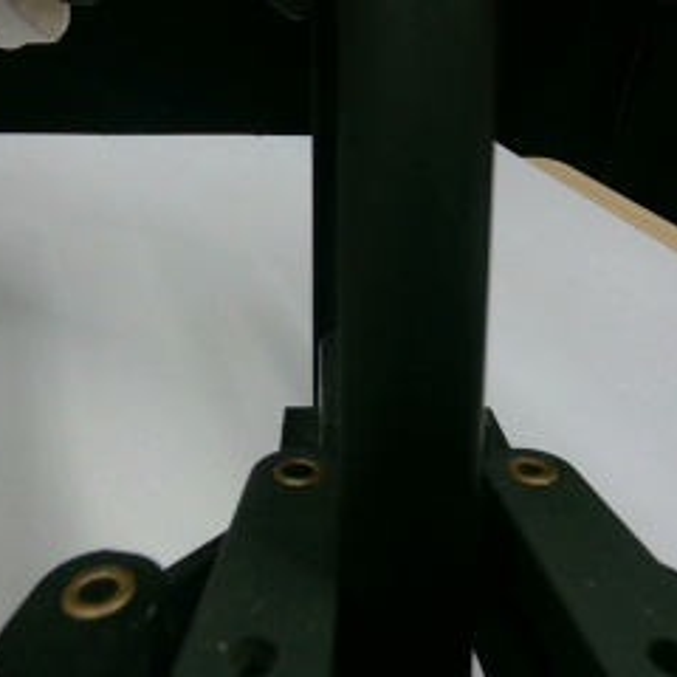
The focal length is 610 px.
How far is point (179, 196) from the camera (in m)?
0.411
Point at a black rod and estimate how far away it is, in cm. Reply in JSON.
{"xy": [416, 43], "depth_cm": 4.5}
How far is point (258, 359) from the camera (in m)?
0.280
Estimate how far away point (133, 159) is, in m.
0.451
